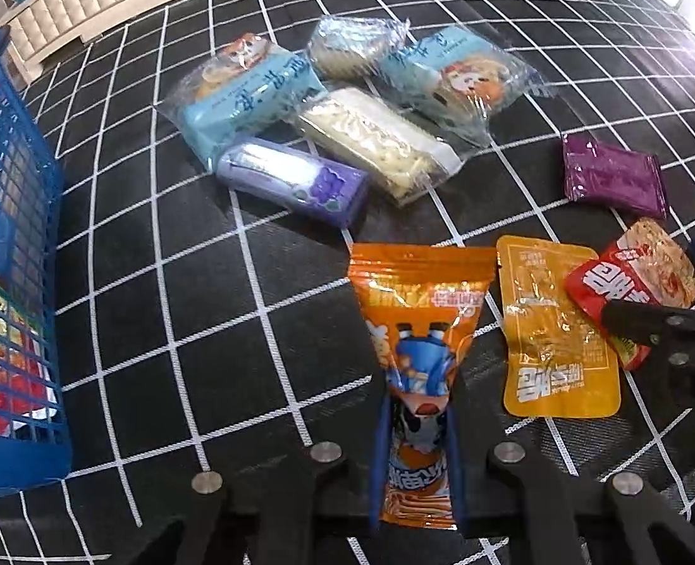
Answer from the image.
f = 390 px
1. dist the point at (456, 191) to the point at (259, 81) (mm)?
roughly 122 mm
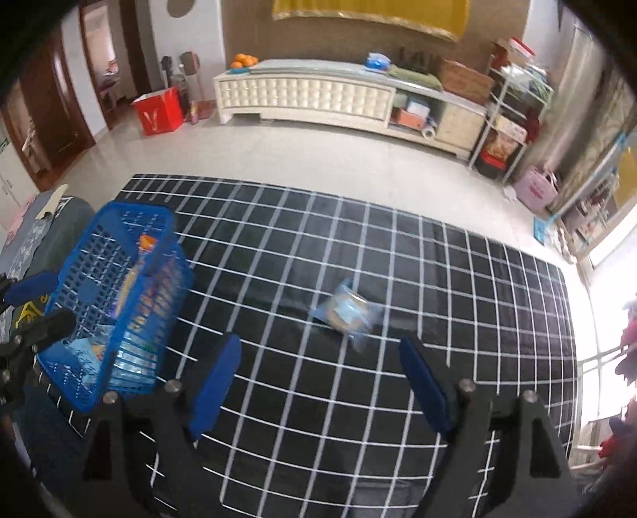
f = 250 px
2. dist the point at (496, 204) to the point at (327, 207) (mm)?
roughly 1240 mm
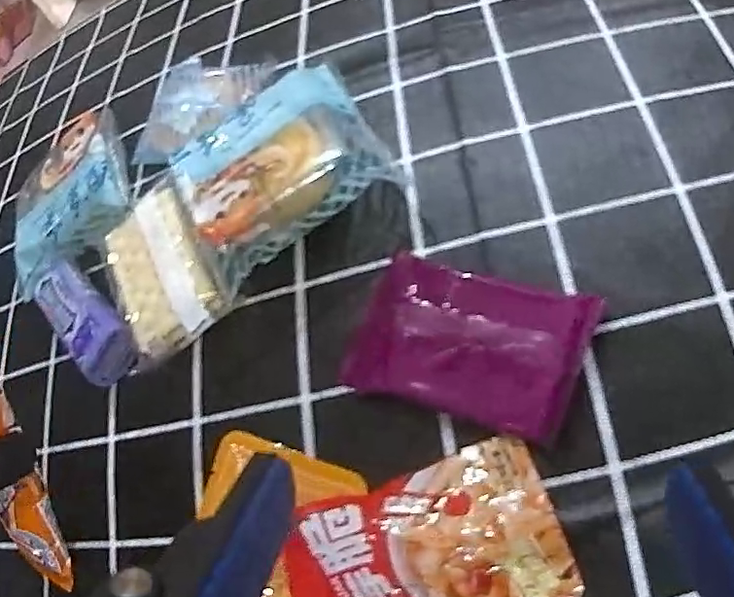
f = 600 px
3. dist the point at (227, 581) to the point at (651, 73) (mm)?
roughly 236 mm
